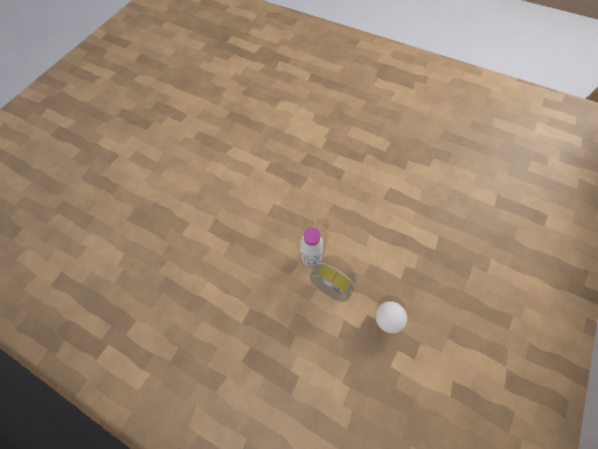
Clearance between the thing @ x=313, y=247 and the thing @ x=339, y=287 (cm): 1
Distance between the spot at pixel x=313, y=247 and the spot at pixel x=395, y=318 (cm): 19
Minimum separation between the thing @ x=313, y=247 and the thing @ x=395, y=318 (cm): 14
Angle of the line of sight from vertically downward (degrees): 25
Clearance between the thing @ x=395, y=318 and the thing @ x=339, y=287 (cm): 5
